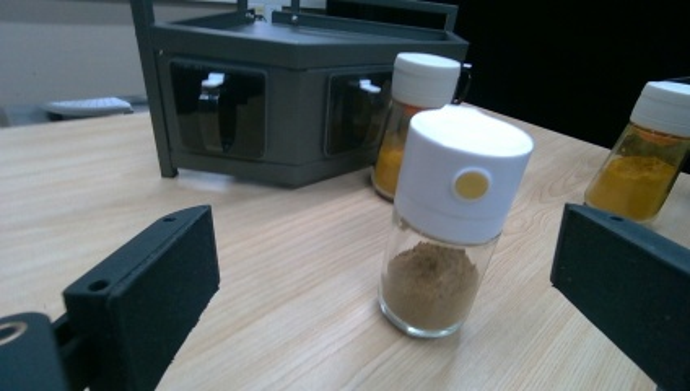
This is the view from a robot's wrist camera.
The camera sees pixel (x=550, y=336) at a depth of 24 centimeters.
In camera coordinates, pixel (x=531, y=219) has a depth of 37 centimeters.
Along the camera's viewing axis, pixel (x=88, y=212) is 31 centimeters out.
